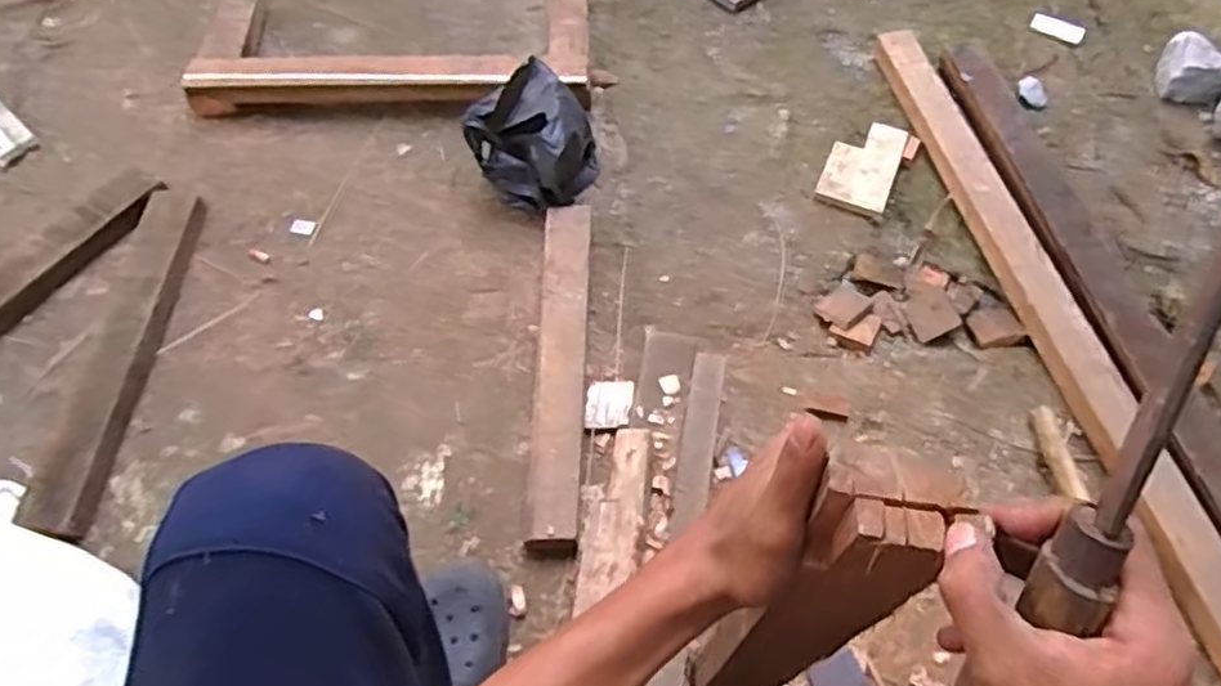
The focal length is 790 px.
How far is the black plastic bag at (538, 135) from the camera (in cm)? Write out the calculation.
Edges: (493, 91), (581, 196)
Real size ~ 19.1 cm
Size in the image = sqrt((581 - 493)**2 + (196 - 91)**2) = 137 px
Distance from the camera = focal length * real size / size in the image = 790 * 19.1 / 137 = 110.1 cm
